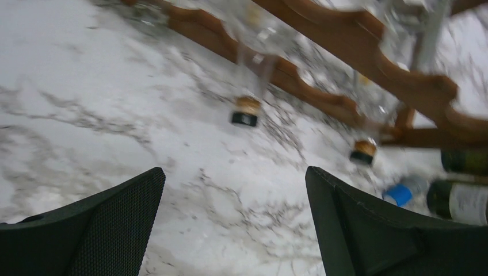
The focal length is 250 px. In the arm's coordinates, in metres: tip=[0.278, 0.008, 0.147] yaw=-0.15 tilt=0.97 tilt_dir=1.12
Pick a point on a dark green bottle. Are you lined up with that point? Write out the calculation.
Dark green bottle: pixel (438, 192)
Where the gripper would land if it went straight down: (190, 162)
Gap right in the picture ≈ 0.410 m
Gap up in the picture ≈ -0.060 m
Picture right, in the arm's axes = (cos(yaw), sin(yaw)) = (cos(-0.15), sin(-0.15)) = (0.989, -0.149)
Picture up, in the arm's axes = (-sin(yaw), cos(yaw)) = (0.149, 0.989)
Move = gap right × picture right + gap up × picture up = 0.410 × (0.989, -0.149) + (-0.060) × (0.149, 0.989) = (0.397, -0.120) m
New position = tip + move = (0.278, 0.008) + (0.397, -0.120) = (0.675, -0.112) m
Length of the move = √(0.397² + (-0.120)²) = 0.415 m
Lined up (within 0.02 m)? 0.415 ≥ 0.02, so no
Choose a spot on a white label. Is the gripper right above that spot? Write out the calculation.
White label: pixel (469, 202)
Where the gripper would land if it went straight down: (190, 162)
Gap right in the picture ≈ 0.403 m
Gap up in the picture ≈ -0.068 m
Picture right, in the arm's axes = (cos(yaw), sin(yaw)) = (cos(-0.15), sin(-0.15)) = (0.989, -0.149)
Picture up, in the arm's axes = (-sin(yaw), cos(yaw)) = (0.149, 0.989)
Move = gap right × picture right + gap up × picture up = 0.403 × (0.989, -0.149) + (-0.068) × (0.149, 0.989) = (0.388, -0.127) m
New position = tip + move = (0.278, 0.008) + (0.388, -0.127) = (0.666, -0.119) m
Length of the move = √(0.388² + (-0.127)²) = 0.408 m
Lined up (within 0.02 m)? 0.408 ≥ 0.02, so no
